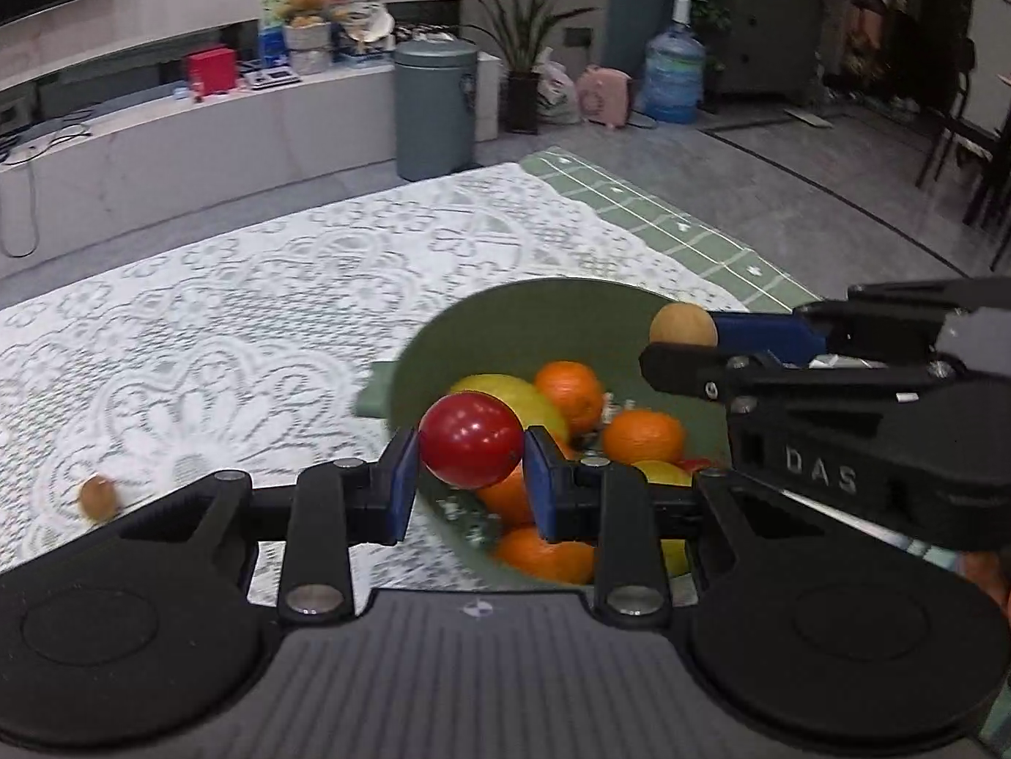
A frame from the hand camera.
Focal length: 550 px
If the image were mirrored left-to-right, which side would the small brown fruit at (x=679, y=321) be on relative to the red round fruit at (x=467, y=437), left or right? Left.
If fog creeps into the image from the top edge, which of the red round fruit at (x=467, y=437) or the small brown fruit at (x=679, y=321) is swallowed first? The small brown fruit.
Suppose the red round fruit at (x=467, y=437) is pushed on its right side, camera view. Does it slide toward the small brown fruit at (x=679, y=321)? No.
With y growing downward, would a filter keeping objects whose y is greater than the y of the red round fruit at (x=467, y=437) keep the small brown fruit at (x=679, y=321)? No.
